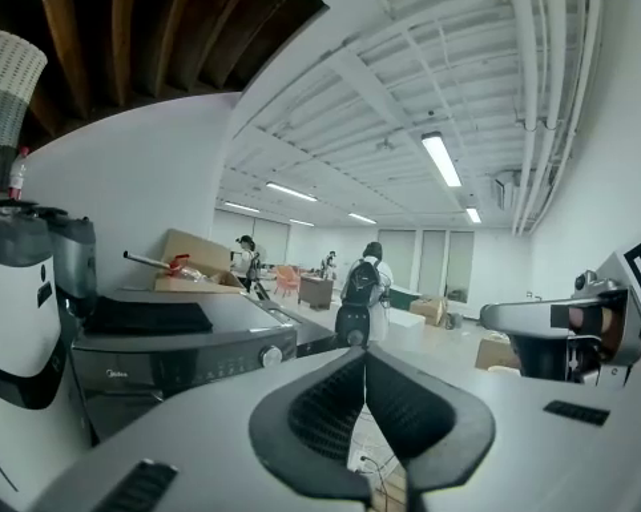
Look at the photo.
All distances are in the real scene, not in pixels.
Q: how far away is the spot at (418, 242) from the spot at (462, 286)
Answer in a sentence.
A: Between the spot at (462, 286) and the spot at (418, 242), the distance is 1.62 metres.
Q: the depth at the spot at (462, 286)? Answer in a sentence.
A: The spot at (462, 286) lies at roughly 4.09 metres from the camera.
Q: Is the spot at (426, 200) less than 6.5 metres from the camera? Yes or no?
A: Yes.
Q: how much behind the spot at (431, 176) is the spot at (411, 277)
Answer in a sentence.
A: The range offset of the spot at (411, 277) beyond the spot at (431, 176) is 2.18 metres.
Q: Depth to the spot at (466, 249), please. Answer in a sentence.
A: From where the picture was taken, the spot at (466, 249) is about 4.10 metres away.
